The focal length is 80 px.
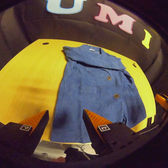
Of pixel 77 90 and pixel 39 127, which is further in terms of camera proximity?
pixel 77 90

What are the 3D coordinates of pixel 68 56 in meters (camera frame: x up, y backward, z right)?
(0.168, -0.363, -0.074)

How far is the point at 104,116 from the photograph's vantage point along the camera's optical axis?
21.8cm

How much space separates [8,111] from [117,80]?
1.585ft

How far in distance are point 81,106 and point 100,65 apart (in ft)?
0.879

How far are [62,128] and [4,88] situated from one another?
11.35 inches

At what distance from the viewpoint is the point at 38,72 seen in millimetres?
269

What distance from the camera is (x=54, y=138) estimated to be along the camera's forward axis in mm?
137

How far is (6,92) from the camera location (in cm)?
16.4

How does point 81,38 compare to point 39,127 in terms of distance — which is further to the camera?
point 81,38

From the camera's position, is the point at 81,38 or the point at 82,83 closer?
the point at 82,83

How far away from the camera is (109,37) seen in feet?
1.780

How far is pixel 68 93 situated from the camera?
24.3 cm

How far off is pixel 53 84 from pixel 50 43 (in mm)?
477

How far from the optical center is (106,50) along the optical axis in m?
0.647

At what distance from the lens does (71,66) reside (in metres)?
0.332

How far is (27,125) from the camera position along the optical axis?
6.3 cm

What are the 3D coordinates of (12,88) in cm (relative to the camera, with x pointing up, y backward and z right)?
(-1.7, -18.6, -26.8)

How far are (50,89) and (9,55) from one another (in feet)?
2.745

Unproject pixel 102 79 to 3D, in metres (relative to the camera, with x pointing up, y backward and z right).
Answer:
(0.023, -0.336, 0.088)

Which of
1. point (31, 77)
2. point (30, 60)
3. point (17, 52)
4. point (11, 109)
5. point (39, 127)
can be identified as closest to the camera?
point (39, 127)

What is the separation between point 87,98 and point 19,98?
0.237m

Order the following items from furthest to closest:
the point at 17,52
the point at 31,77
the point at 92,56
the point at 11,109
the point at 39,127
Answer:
1. the point at 17,52
2. the point at 92,56
3. the point at 31,77
4. the point at 11,109
5. the point at 39,127
